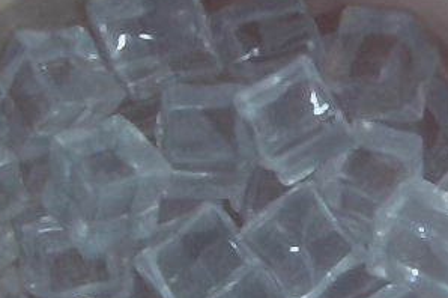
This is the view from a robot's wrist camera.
Along the camera's viewing axis, the ice at pixel (290, 113) is 170 millimetres out.
The ice at pixel (290, 113) is approximately 22 millimetres in width.
